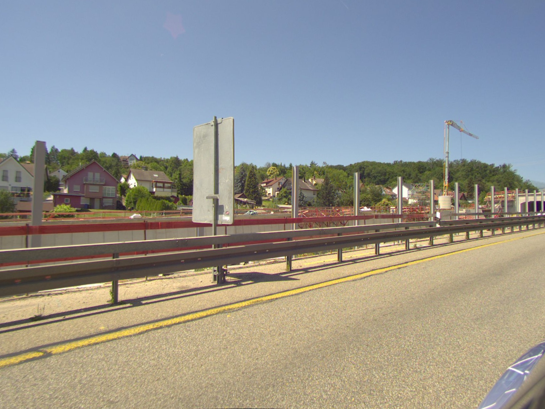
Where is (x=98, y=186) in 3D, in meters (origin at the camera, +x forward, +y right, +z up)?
(70.97, -37.85, 3.76)

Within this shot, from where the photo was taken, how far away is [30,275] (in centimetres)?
2492

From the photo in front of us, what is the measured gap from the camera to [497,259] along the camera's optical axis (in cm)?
974

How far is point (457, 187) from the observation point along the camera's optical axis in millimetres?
29264

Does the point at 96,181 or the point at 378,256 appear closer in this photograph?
the point at 378,256

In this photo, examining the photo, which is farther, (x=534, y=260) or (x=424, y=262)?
(x=534, y=260)

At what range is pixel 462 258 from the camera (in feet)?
32.4

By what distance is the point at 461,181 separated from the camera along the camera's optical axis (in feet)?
96.1

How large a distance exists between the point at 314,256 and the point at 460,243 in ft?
23.5

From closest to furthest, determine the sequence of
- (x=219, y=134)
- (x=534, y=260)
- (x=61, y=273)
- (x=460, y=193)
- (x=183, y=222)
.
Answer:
(x=219, y=134)
(x=183, y=222)
(x=534, y=260)
(x=61, y=273)
(x=460, y=193)

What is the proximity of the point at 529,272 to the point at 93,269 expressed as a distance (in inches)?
1161

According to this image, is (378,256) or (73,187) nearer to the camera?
(378,256)

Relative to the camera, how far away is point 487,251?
11.3 metres

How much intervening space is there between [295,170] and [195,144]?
28.4 ft

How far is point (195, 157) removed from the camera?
23.8 feet

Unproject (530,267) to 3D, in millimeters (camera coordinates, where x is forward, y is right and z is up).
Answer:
(8594, 6139, -1438)

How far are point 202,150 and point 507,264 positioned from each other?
25.6 feet

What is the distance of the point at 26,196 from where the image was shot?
62651mm

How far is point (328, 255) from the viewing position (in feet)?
33.7

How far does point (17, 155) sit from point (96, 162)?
1640 cm

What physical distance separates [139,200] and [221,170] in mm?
66955

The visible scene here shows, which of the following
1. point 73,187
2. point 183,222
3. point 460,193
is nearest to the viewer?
point 183,222

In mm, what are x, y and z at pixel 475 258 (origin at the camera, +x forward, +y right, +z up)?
(9815, 5570, -1420)
